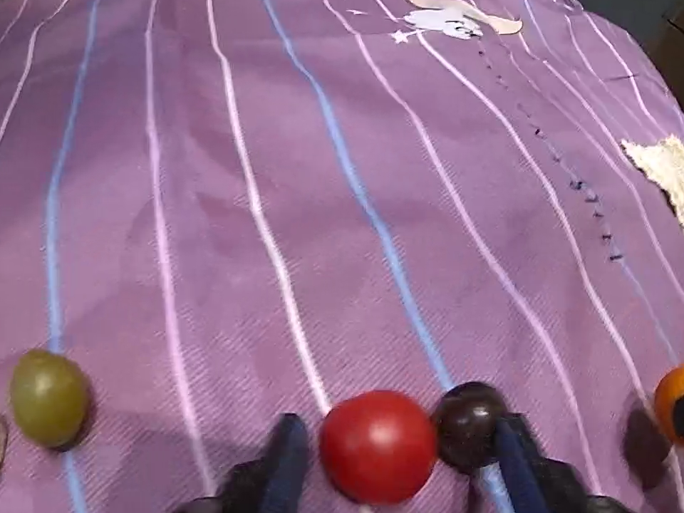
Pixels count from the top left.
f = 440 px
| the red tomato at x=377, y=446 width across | 3.1 centimeters |
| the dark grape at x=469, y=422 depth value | 12.2 centimeters |
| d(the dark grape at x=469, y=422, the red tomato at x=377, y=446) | 3.1 centimeters |
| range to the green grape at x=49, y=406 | 8.6 centimeters |
